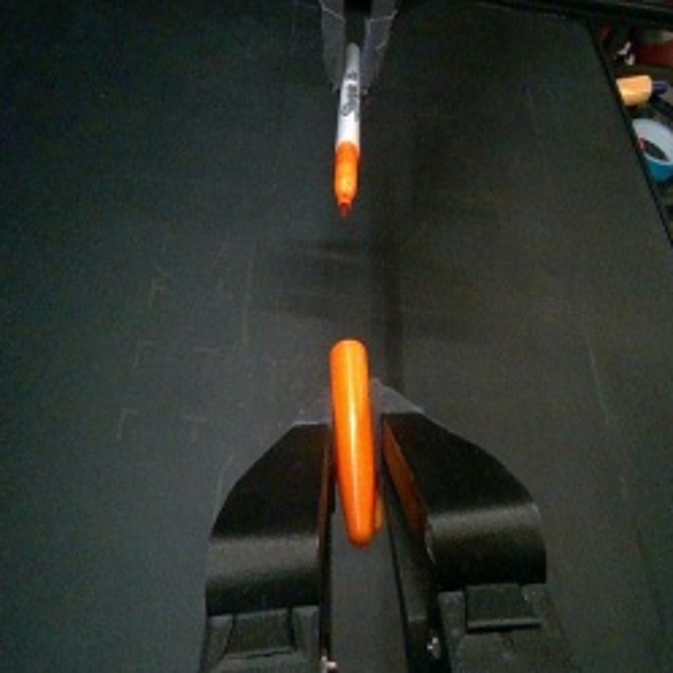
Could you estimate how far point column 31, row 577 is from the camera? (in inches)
It's about 9.9 inches away.

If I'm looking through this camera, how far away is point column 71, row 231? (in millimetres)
That's 353 millimetres.

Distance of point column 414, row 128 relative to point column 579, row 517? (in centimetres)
About 30.4 centimetres apart.

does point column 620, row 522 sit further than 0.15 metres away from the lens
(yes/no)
yes

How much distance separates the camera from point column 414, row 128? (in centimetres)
That's 43.2 centimetres.

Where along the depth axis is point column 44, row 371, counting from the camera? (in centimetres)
It's roughly 30.2 centimetres from the lens.

